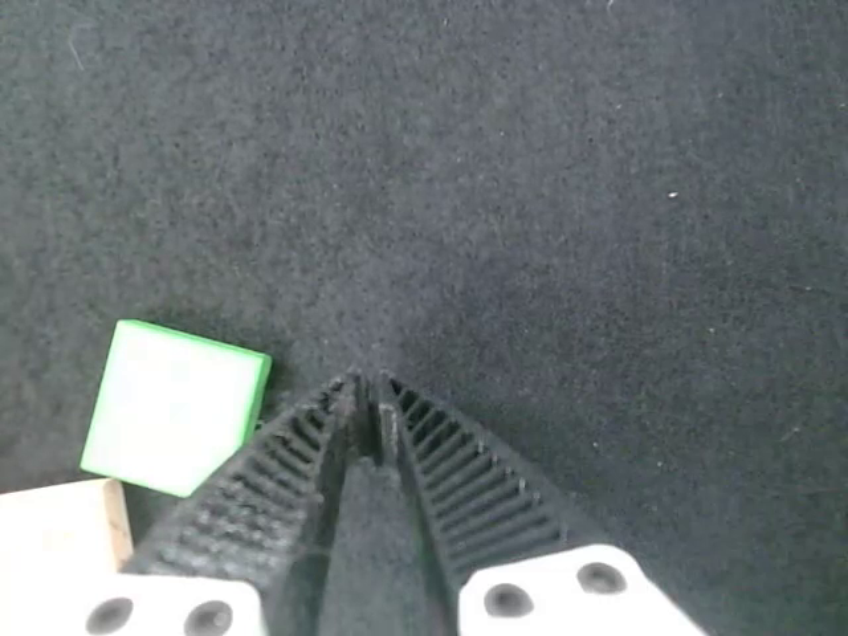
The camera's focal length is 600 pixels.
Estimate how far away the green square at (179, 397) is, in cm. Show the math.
Physical span ≈ 3.6 cm
Edges: (155, 489), (196, 336)
Span in pixels = √((196 − 155)² + (489 − 336)²) = 158 px
Distance from the camera = focal length × physical span / span in pixels = 600 × 3.6 / 158 = 13.7 cm
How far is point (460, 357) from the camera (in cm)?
14.1
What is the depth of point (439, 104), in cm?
14.2
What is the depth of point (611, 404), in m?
0.138
